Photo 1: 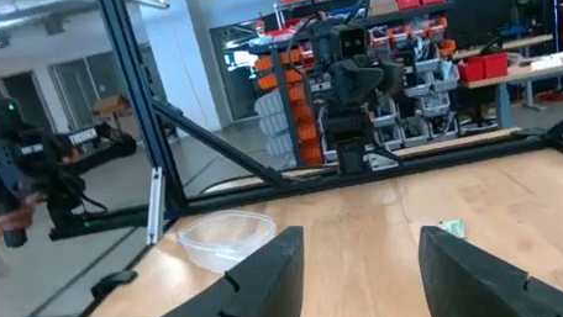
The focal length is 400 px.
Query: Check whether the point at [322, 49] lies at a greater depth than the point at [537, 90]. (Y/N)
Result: N.
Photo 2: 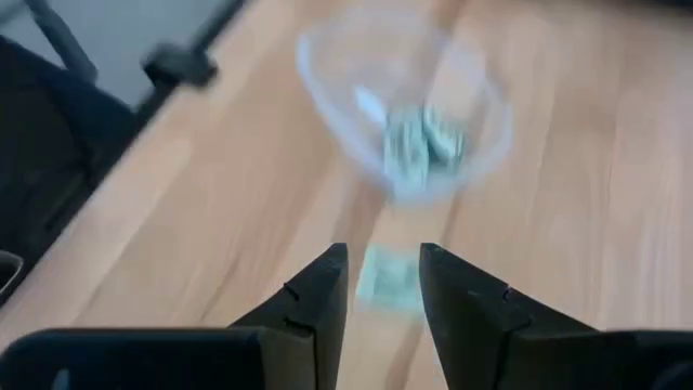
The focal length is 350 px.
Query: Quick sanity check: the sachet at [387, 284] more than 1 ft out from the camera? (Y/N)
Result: N.
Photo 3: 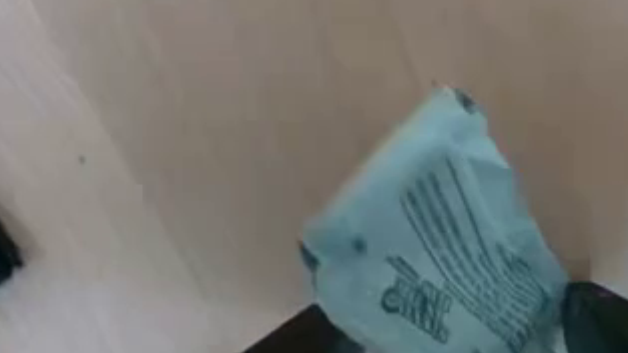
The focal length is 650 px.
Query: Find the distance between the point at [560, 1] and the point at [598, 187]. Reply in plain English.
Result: The straight-line distance between the point at [560, 1] and the point at [598, 187] is 0.1 ft.
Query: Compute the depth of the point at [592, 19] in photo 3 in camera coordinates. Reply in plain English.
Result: The distance from the camera to the point at [592, 19] in photo 3 comes out to 0.3 ft.
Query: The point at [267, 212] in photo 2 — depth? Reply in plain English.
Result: The distance from the camera to the point at [267, 212] in photo 2 comes out to 0.7 ft.
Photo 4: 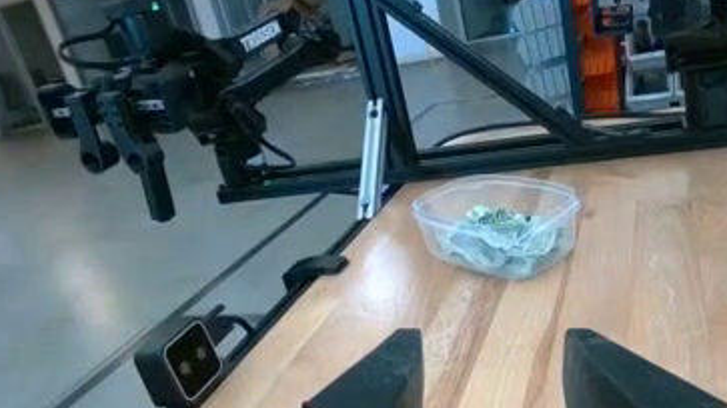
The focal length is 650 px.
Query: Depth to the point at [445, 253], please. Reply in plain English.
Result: The point at [445, 253] appears at a camera distance of 1.8 ft.
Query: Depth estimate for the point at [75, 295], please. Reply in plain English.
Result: The depth at the point at [75, 295] is 10.0 ft.
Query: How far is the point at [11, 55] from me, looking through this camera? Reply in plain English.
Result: Looking through the camera, the point at [11, 55] is about 17.4 ft away.
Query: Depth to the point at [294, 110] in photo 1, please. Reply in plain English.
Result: From where the picture was taken, the point at [294, 110] in photo 1 is about 8.8 ft away.
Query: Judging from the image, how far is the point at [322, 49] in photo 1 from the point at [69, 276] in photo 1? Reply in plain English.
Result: The distance from the point at [322, 49] in photo 1 to the point at [69, 276] in photo 1 is 8.9 ft.
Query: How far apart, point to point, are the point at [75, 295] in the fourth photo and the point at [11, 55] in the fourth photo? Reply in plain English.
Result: Taking depth into account, the point at [75, 295] in the fourth photo and the point at [11, 55] in the fourth photo are 10.0 ft apart.
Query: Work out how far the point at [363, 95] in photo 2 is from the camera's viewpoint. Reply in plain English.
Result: From the look of it, the point at [363, 95] in photo 2 is 0.9 ft from the camera.
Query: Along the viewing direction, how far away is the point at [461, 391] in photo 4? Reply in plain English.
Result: Along the camera's viewing axis, the point at [461, 391] in photo 4 is 1.2 ft out.
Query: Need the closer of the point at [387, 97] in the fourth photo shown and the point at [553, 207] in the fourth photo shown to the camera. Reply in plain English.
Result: Of the point at [387, 97] in the fourth photo shown and the point at [553, 207] in the fourth photo shown, the camera is closer to the point at [553, 207] in the fourth photo shown.
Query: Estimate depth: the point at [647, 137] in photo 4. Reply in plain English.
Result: From the look of it, the point at [647, 137] in photo 4 is 2.2 ft from the camera.
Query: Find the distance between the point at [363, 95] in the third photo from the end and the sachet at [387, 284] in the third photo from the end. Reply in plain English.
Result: The sachet at [387, 284] in the third photo from the end lies at a distance from the point at [363, 95] in the third photo from the end of about 0.5 ft.
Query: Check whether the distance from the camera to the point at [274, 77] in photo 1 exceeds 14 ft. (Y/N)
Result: N.
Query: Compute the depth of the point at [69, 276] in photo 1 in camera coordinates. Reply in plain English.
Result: Seen from the camera, the point at [69, 276] in photo 1 lies at a depth of 8.9 ft.
